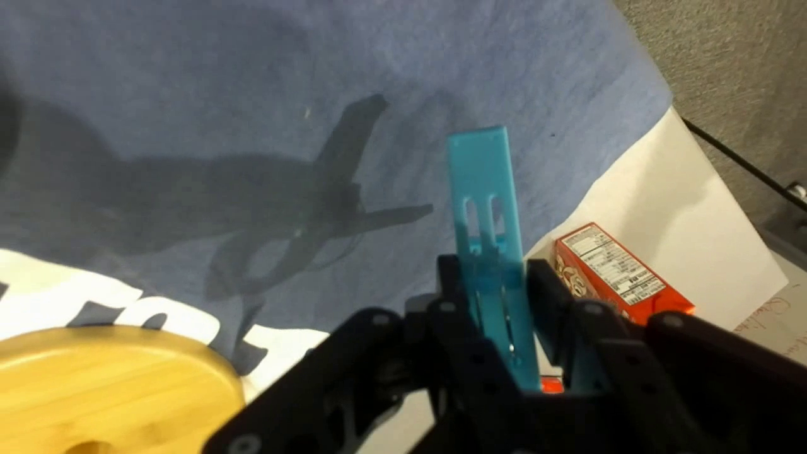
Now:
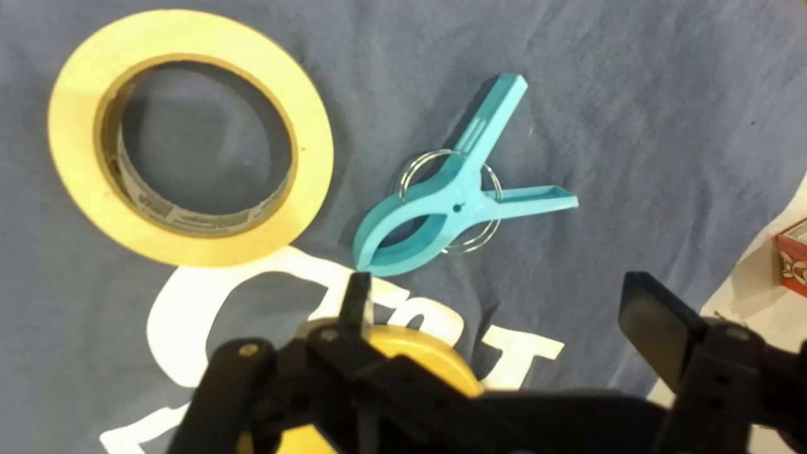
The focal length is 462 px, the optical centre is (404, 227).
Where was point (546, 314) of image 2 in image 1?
[323, 310]
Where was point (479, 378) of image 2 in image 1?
[240, 376]
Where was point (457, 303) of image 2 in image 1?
[208, 302]
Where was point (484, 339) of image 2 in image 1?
[246, 338]
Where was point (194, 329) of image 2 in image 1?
out of view
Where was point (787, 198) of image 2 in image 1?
[571, 209]
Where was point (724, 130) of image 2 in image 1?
[526, 138]
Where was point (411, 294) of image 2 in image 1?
[144, 293]
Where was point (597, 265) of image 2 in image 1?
[383, 263]
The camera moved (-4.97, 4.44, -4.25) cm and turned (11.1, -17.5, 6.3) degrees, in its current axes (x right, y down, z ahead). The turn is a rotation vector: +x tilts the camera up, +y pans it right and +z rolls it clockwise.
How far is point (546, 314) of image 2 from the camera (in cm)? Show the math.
In image 1: (323, 310)
Lens distortion: small
Corrected for the turn = (323, 310) rotated by (-11.1, 17.5, -6.3) degrees = (480, 408)
Shift in y = 408 − 314 = 94 px
Pixels from centre = 408 − 227 = 181 px
Depth = (focal length × move down − pixels from centre × move ahead) ÷ shift = (462 × 4.44 − 181 × (-4.25)) ÷ 94 = (2051.28 − (-769.25)) ÷ 94 = 2820.53 ÷ 94 = 30.0 cm
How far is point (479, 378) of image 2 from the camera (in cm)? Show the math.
In image 1: (240, 376)
Lens distortion: small
Corrected for the turn = (240, 376) rotated by (-11.1, 17.5, -6.3) degrees = (403, 482)
Shift in y = 482 − 378 = 104 px
Pixels from centre = 482 − 227 = 255 px
Depth = (focal length × move down − pixels from centre × move ahead) ÷ shift = (462 × 4.44 − 255 × (-4.25)) ÷ 104 = (2051.28 − (-1083.75)) ÷ 104 = 3135.03 ÷ 104 = 30.1 cm
